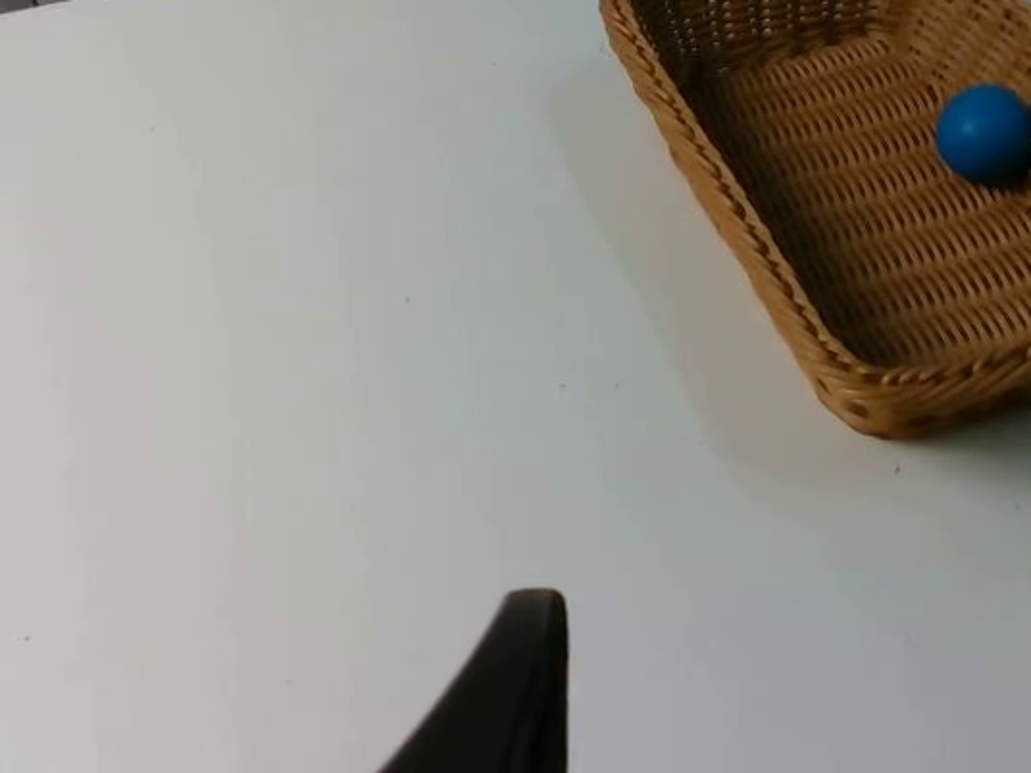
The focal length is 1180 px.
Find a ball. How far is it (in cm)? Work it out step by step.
Pixel: (985, 133)
Edge pixels: (951, 98), (1029, 176)
Apparent span = sqrt((1029 - 951)^2 + (176 - 98)^2) = 110 px
Physical span ≈ 5.3 cm
Distance from the camera = focal length * physical span / apparent span = 1180 * 5.3 / 110 = 56.9 cm
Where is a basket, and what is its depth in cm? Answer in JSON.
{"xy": [722, 197], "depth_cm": 48.8}
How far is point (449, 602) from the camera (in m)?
0.43
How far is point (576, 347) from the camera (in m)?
0.51
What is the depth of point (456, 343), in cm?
51.4
